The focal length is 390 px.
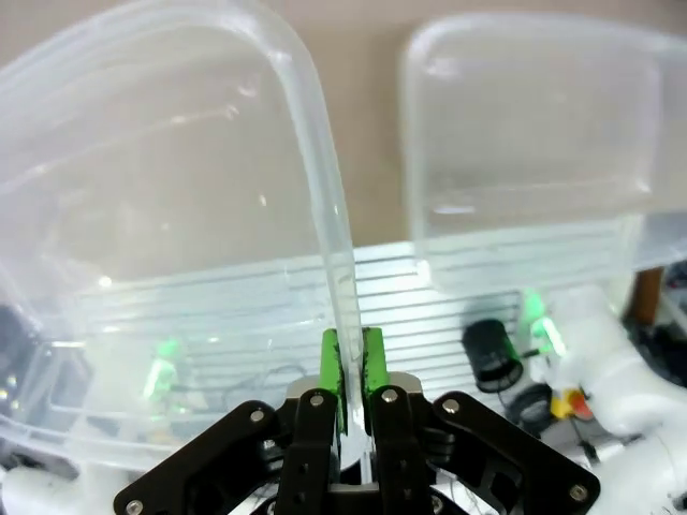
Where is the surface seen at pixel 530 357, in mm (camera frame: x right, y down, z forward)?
(326, 161, 616)

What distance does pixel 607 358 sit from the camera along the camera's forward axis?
1.515ft

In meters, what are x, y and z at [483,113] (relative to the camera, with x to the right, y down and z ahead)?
(0.124, -0.136, 0.315)

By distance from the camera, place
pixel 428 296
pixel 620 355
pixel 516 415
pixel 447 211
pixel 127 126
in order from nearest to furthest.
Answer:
1. pixel 127 126
2. pixel 447 211
3. pixel 620 355
4. pixel 428 296
5. pixel 516 415

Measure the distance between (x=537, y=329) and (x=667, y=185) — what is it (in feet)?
1.101

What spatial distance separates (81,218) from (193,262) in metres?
0.135

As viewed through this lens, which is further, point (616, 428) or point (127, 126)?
point (616, 428)

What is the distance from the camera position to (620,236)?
0.382 metres

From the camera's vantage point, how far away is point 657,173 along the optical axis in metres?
0.338

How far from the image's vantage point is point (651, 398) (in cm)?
38.1

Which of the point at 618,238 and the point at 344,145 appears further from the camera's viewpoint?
the point at 618,238

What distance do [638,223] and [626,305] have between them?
32.0 centimetres

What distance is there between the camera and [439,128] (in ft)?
1.061

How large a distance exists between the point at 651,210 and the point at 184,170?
50.5cm

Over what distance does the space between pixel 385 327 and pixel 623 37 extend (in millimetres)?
534

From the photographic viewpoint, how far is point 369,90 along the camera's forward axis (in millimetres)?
307

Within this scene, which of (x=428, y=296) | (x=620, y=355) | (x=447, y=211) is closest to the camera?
(x=447, y=211)

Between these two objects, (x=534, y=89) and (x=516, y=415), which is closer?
(x=534, y=89)

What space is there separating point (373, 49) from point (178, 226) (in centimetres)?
22.5

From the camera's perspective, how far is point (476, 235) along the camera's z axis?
38.0 cm

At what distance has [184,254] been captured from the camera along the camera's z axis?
33.5cm

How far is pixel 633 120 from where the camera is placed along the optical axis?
309 millimetres

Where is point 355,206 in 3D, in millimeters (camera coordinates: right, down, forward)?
(11, -55, 363)
